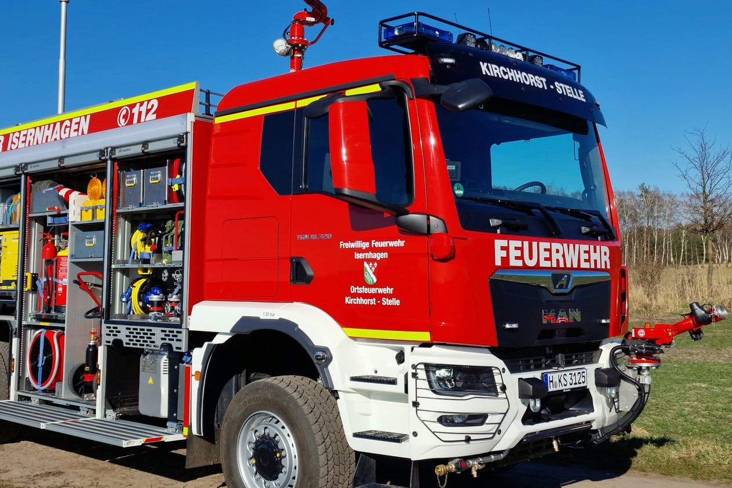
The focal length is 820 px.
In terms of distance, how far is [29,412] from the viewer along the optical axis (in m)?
7.44

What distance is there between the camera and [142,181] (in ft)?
23.2

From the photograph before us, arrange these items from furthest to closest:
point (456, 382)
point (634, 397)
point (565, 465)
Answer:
point (565, 465), point (634, 397), point (456, 382)

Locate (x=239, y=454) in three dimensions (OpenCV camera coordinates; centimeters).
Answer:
(-90, 149, 581)

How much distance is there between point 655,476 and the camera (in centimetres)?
740

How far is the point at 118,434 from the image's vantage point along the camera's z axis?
647 centimetres

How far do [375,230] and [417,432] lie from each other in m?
1.29

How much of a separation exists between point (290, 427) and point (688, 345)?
1620 centimetres

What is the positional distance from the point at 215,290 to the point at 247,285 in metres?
0.40

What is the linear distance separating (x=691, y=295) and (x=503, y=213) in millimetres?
24653

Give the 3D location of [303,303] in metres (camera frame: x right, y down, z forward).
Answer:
(-0.43, 0.41, 5.66)

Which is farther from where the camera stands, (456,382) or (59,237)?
(59,237)

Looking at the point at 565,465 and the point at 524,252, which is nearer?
the point at 524,252

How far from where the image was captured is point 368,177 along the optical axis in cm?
508

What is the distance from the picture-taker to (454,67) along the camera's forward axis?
17.5 feet

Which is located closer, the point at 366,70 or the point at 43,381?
the point at 366,70

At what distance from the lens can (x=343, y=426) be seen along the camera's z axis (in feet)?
17.4

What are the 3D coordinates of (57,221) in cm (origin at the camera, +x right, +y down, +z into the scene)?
(-313, -23, 819)

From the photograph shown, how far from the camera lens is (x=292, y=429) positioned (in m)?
5.41

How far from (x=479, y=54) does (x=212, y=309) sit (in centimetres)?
271

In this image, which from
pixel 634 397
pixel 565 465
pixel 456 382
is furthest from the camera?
pixel 565 465

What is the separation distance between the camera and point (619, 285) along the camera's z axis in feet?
20.6

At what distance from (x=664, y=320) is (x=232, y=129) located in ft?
69.0
